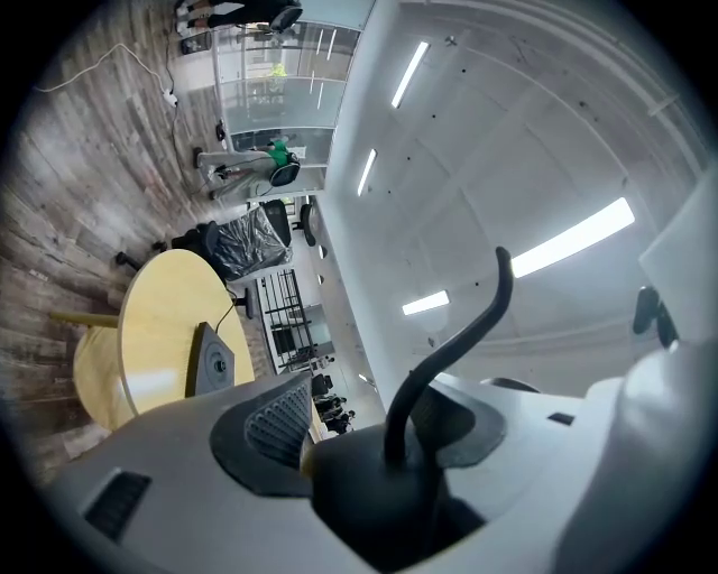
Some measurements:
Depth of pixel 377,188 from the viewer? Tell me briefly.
Around 4.50 metres.
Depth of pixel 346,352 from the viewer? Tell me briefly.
Around 5.56 metres.
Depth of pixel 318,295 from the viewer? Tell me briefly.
Around 5.86 metres.
